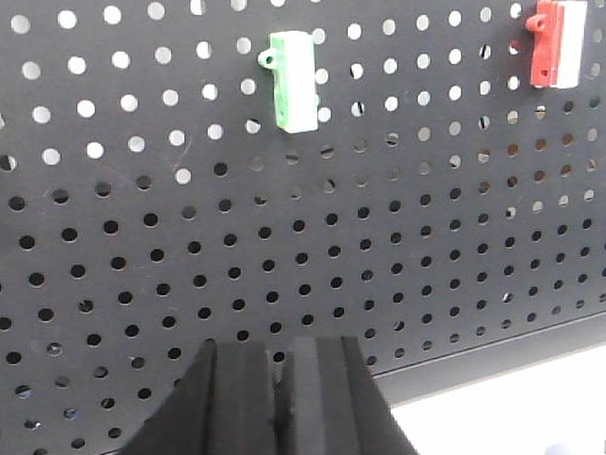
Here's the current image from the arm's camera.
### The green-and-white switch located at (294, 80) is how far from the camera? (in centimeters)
24.0 cm

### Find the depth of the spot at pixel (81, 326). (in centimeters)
25.1 cm

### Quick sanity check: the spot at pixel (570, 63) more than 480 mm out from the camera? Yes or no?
no

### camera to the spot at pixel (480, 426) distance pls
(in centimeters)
32.0 cm

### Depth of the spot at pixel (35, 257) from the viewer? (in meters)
0.236 m

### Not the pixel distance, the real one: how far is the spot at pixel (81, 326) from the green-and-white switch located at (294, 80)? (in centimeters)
13.4 cm

